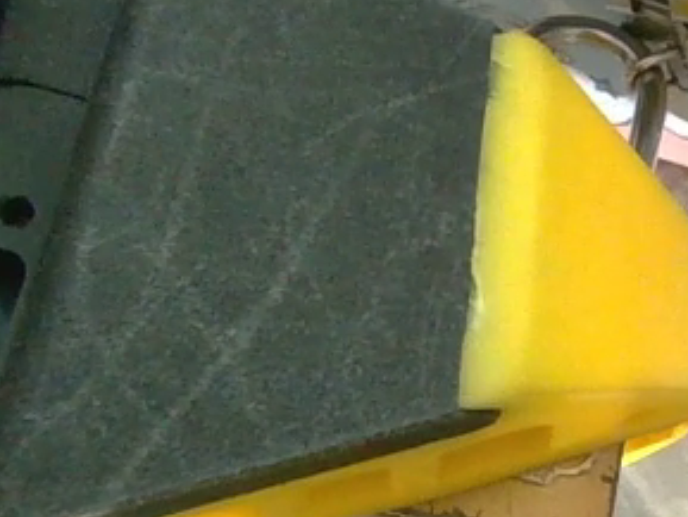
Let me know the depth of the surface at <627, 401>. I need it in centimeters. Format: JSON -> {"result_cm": 7.3}
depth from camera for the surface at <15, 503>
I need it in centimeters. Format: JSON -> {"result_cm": 6.1}
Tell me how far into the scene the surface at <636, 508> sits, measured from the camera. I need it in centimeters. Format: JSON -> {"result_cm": 14.9}
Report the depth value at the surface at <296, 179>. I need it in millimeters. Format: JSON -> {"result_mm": 68}
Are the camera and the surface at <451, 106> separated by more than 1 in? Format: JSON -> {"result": true}
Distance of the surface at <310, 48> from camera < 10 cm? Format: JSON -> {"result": true}
